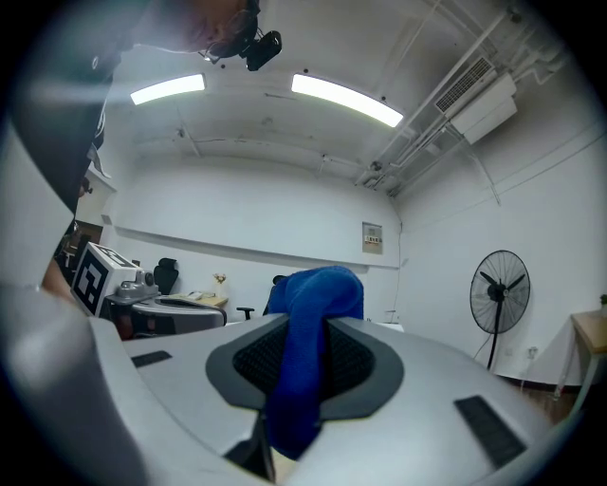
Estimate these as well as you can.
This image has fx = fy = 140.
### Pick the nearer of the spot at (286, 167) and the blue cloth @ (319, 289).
the blue cloth @ (319, 289)

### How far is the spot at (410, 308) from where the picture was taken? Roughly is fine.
6 feet

